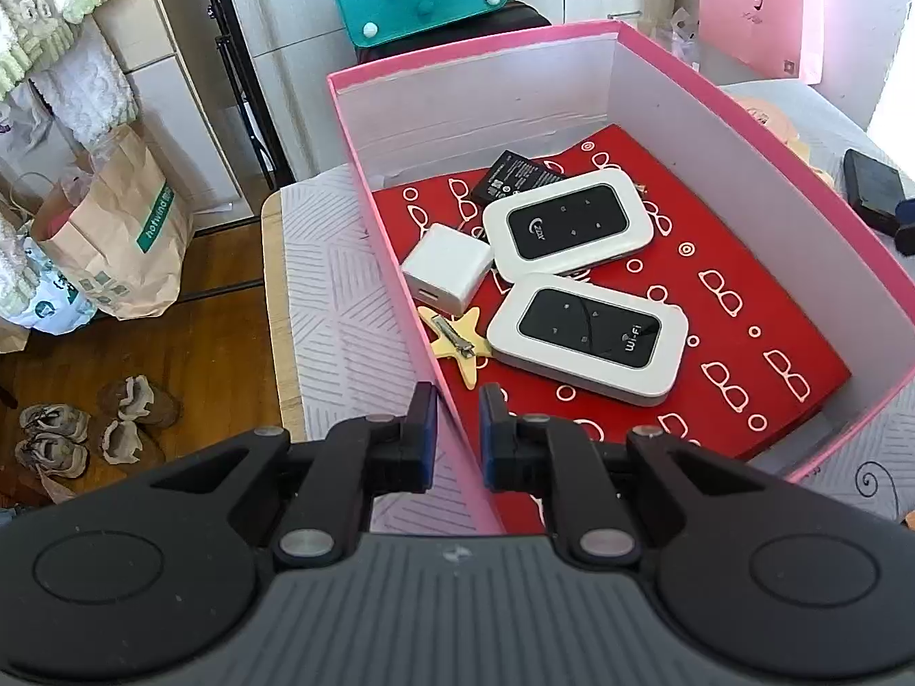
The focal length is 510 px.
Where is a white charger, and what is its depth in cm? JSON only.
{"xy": [446, 268], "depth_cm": 28.2}
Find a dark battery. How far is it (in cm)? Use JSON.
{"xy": [511, 176], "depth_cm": 34.0}
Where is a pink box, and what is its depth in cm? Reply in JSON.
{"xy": [755, 128], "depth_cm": 23.3}
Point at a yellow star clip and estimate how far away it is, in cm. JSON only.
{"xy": [457, 337], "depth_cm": 25.9}
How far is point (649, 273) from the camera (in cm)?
28.1
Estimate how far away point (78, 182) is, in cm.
83.8
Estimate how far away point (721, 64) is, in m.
1.029
